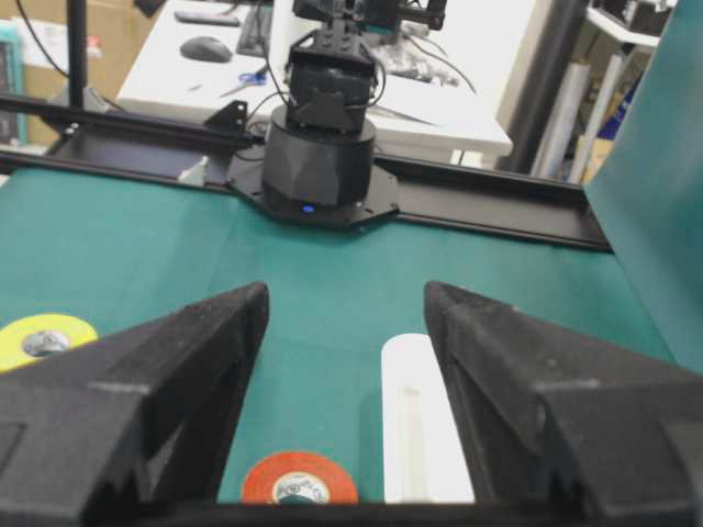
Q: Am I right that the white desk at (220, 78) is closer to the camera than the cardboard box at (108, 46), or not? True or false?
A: True
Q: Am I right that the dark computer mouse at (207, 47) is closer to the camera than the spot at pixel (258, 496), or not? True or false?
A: False
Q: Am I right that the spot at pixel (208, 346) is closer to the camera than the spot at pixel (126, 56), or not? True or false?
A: True
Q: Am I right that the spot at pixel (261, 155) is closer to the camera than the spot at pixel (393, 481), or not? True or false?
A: False
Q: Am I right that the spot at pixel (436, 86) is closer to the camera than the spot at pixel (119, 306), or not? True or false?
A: False
